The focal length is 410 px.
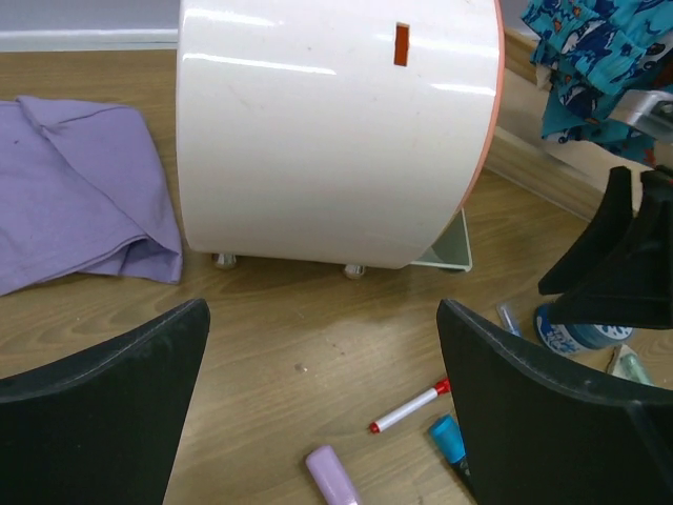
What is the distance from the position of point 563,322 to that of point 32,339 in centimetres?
42.0

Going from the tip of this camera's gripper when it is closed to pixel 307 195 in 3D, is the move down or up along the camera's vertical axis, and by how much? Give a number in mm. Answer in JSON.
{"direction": "up", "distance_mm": 55}

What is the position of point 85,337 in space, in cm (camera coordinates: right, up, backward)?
(-20.6, -6.4, -33.1)

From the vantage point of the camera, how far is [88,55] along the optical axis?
1.476ft

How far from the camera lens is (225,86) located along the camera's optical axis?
198 mm

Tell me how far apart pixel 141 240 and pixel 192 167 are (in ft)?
0.587

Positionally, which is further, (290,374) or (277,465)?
(290,374)

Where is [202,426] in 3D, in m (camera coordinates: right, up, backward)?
(-0.109, -0.135, -0.327)

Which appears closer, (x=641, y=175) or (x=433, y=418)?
(x=641, y=175)

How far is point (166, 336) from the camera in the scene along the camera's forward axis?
0.113 m

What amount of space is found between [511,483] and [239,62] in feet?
0.646

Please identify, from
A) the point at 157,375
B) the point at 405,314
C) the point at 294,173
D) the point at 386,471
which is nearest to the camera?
the point at 157,375

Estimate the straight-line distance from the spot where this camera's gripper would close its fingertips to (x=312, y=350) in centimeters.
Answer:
23.8

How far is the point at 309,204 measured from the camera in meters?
0.247

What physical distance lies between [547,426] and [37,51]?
22.71 inches

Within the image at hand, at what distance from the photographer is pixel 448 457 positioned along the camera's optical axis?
1.180 ft

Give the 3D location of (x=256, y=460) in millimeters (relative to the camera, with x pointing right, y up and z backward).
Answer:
(-66, -162, -327)

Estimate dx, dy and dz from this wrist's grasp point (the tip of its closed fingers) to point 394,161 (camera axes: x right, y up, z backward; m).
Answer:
(0.037, 0.072, -0.081)

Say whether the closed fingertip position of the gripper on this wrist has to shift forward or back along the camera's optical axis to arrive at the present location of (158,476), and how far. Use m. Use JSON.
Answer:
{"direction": "back", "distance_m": 0.041}

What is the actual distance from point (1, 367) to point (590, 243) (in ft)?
1.574

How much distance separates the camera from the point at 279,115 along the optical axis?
20.7 cm

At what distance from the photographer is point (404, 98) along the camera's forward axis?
8.47 inches

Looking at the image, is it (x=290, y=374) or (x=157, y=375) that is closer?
(x=157, y=375)

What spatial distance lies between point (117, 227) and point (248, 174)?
176mm

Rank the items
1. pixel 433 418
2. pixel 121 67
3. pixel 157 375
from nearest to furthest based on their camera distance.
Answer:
pixel 157 375 < pixel 433 418 < pixel 121 67

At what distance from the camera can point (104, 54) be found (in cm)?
45.6

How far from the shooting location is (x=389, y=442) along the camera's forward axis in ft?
1.183
